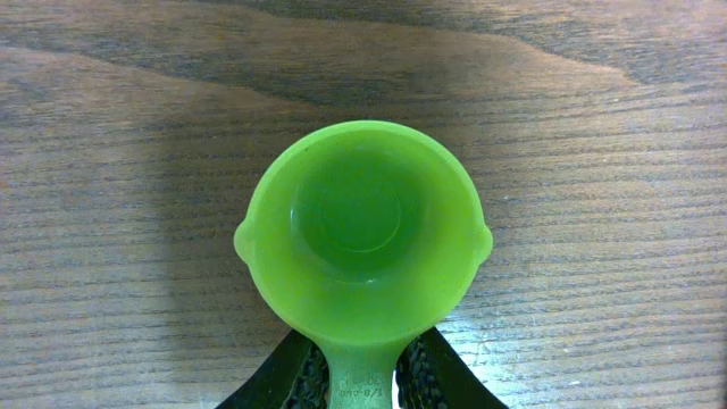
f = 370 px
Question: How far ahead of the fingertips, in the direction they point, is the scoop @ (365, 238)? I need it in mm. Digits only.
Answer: 10

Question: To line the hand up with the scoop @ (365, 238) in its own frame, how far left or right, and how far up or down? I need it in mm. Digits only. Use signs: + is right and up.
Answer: (1, 24)

